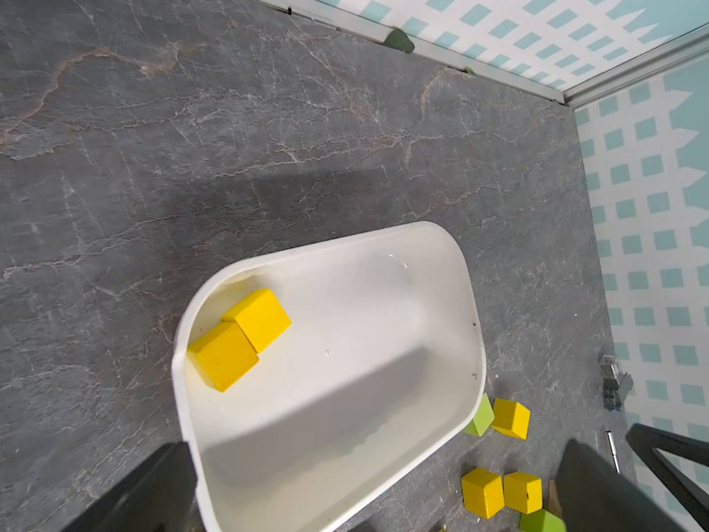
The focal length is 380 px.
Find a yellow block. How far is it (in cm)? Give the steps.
Position in the image: (262, 318)
Endpoints: (242, 300), (276, 337)
Size in the image = √((276 − 242)² + (337 − 300)²) = 50 px
True size ≈ 3.3 cm
Depth = focal length × true size ÷ size in the image = 380 × 3.3 ÷ 50 = 25.1 cm
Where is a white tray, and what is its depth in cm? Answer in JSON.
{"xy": [365, 387], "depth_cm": 33.5}
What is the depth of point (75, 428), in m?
0.216
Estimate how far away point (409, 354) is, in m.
0.370
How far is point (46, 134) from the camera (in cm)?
22.4
